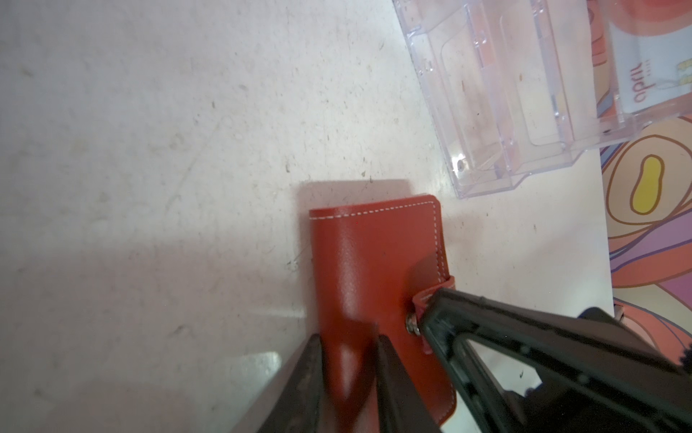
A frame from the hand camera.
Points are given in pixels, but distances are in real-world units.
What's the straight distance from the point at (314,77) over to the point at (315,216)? 55 mm
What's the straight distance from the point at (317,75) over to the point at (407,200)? 63 mm
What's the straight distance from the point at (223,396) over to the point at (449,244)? 133 mm
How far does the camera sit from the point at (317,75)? 101 mm
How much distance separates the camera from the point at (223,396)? 77 mm
